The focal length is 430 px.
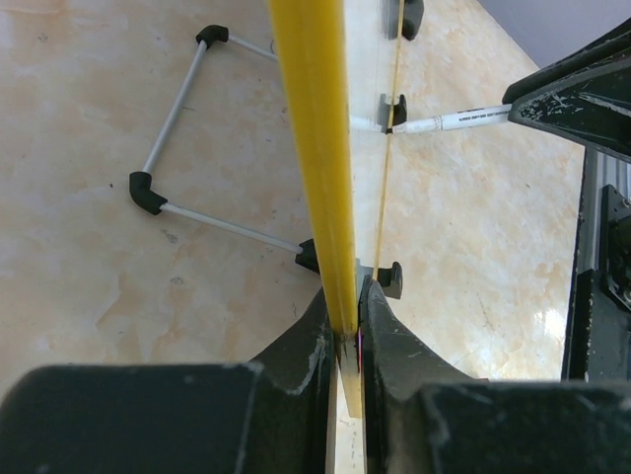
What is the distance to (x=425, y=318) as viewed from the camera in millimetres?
303

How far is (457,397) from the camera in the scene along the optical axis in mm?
34

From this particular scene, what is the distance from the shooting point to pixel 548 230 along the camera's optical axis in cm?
43.9

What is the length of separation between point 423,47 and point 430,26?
5.3 centimetres

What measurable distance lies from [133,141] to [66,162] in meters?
0.037

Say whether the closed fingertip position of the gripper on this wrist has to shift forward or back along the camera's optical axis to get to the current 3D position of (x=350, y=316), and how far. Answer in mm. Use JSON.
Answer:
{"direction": "back", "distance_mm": 47}

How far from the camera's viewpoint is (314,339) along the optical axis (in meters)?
0.097

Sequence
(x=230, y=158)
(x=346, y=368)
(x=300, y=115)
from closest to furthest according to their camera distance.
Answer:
(x=300, y=115), (x=346, y=368), (x=230, y=158)

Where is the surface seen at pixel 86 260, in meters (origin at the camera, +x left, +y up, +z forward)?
(0.110, -0.011, 0.213)

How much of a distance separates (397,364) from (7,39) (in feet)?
0.901

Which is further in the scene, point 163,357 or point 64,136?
point 64,136

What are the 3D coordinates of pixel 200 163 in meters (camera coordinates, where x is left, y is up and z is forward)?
(0.070, 0.045, 0.266)

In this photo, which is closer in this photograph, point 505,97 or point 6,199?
point 6,199

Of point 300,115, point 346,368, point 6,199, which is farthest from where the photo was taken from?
point 6,199

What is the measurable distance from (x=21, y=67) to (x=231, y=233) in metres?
0.140

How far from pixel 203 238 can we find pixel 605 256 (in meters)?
0.446

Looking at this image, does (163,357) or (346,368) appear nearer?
(346,368)

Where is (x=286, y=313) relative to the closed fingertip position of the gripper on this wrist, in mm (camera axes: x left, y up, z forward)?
(28, -25, 103)

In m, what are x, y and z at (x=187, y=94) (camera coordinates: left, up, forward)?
(0.082, 0.093, 0.283)

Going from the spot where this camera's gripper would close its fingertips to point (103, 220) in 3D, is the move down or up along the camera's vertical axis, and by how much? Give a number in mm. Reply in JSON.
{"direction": "up", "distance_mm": 28}

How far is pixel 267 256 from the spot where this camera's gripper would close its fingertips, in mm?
120

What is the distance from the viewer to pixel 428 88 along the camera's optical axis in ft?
1.431

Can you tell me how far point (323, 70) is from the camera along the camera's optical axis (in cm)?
5.2

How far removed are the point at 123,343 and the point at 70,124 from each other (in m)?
0.121

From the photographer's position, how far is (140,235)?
23.0 cm

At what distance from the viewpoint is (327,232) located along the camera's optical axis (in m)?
0.076

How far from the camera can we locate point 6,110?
0.225 meters
